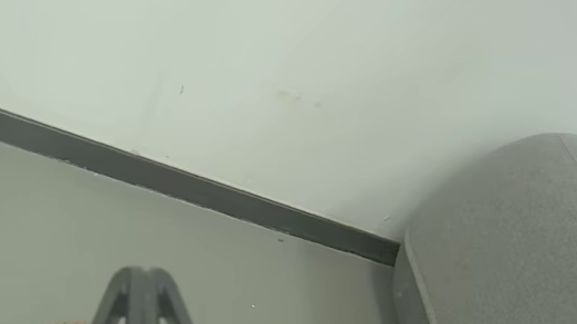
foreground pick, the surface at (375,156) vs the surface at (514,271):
surface at (514,271)
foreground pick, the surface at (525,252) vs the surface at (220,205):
surface at (525,252)
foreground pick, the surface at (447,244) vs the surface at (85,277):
surface at (85,277)
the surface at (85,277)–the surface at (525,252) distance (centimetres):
48
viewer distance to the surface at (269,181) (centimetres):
81
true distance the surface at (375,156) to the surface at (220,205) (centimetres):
22
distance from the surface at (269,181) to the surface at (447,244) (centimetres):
24
